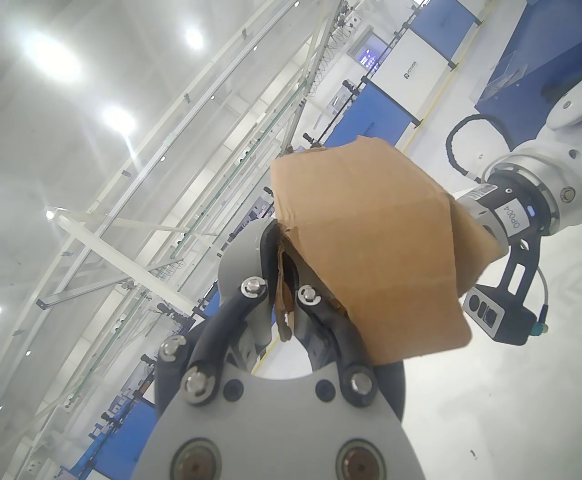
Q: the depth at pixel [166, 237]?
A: roughly 5.42 m
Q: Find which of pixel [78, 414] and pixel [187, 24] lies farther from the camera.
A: pixel [78, 414]
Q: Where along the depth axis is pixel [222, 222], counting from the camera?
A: roughly 5.88 m
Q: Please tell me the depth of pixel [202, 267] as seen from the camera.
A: roughly 5.75 m
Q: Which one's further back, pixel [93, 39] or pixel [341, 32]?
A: pixel [341, 32]
